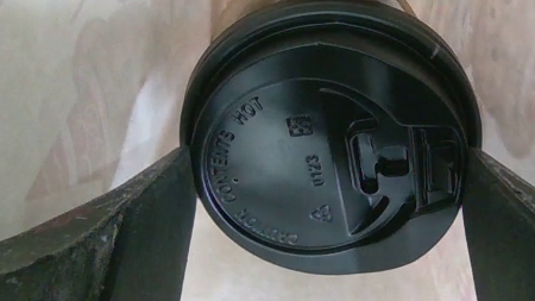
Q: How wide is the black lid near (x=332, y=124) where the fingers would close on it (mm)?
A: The real-world width of the black lid near (x=332, y=124) is close to 75 millimetres.
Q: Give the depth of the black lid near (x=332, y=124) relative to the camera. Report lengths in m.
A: The black lid near (x=332, y=124) sits 0.132 metres from the camera.
